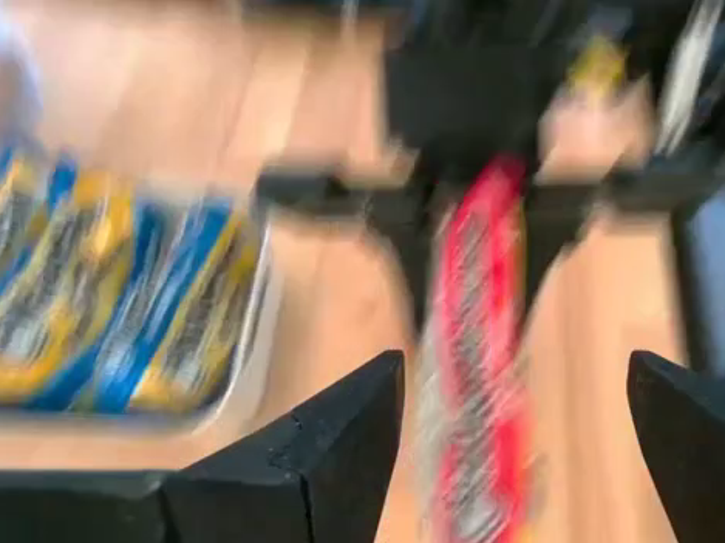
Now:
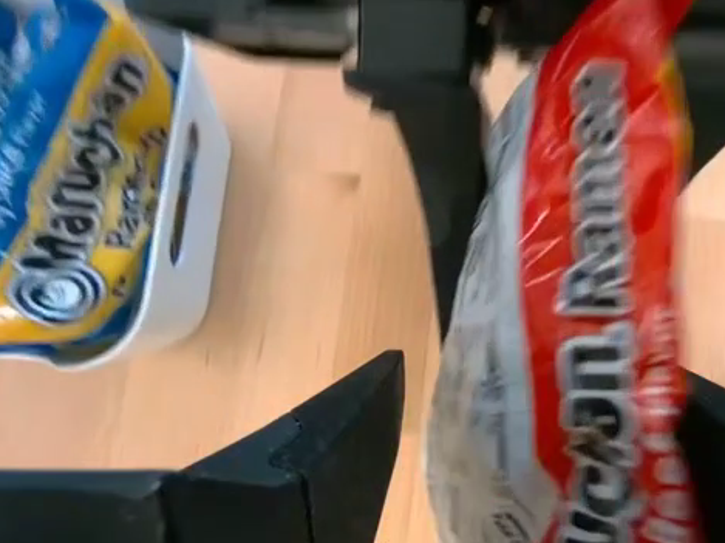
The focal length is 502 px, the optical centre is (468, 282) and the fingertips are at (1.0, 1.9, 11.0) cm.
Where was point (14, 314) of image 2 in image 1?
[159, 384]
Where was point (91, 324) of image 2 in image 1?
[197, 397]
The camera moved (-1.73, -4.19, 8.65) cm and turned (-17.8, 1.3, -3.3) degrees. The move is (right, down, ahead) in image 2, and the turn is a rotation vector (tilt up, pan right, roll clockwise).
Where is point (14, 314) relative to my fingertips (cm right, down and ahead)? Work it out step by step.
In image 1: (159, 384)
Lens distortion: small
Corrected for the turn = (159, 384) rotated by (17.8, -1.3, 3.3) degrees = (145, 208)
Parallax in x = 145 - 14 = 131 px
Pixels from centre = 145 - 468 = -323 px
Depth = (focal length * move right - pixels from centre * move ahead) / parallax = (502 * (-1.73) - (-323) * 8.65) / 131 = (-868.46 - (-2793.95)) / 131 = 1925.49 / 131 = 14.7 cm
Right of the camera: about -13.5 cm
Down from the camera: about 1.0 cm
From the fingertips = (right, down, depth) - fingertips = (-13.5, 1.0, 14.7) - (1.0, 1.9, 11.0) = (-14.5, -0.9, 3.7) cm
Would closing now pinch that exact spot? no
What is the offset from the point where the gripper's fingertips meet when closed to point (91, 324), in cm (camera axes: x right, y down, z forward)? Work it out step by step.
In image 1: (197, 397)
Lens distortion: small
Corrected for the turn = (197, 397) rotated by (17.8, -1.3, 3.3) degrees = (185, 224)
Parallax in y = 224 - 324 = -100 px
Pixels from centre = 224 - 282 = -58 px
Depth = (focal length * move down - pixels from centre * move ahead) / parallax = (502 * (-4.19) - (-58) * 8.65) / (-100) = (-2103.38 - (-501.7)) / (-100) = -1601.68 / (-100) = 16.0 cm
Right of the camera: about -12.2 cm
Down from the camera: about 1.4 cm
From the fingertips = (right, down, depth) - fingertips = (-12.2, 1.4, 16.0) - (1.0, 1.9, 11.0) = (-13.2, -0.5, 5.0) cm
Would closing now pinch that exact spot? no
